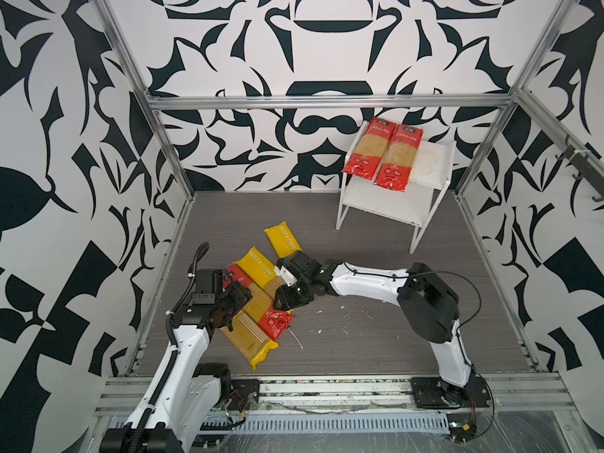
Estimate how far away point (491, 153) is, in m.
1.091
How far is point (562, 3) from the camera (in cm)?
75.2
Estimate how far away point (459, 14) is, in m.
0.778
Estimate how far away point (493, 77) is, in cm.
91.6
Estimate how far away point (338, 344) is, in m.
0.850
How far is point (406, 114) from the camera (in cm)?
102.3
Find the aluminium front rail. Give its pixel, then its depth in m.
(530, 392), 0.769 m
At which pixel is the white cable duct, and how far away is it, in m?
(317, 423), 0.719 m
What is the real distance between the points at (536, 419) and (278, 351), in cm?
68.1
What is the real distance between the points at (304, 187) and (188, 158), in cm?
49.2
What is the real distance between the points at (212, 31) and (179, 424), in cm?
94.1
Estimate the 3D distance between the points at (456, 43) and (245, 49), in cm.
62.3
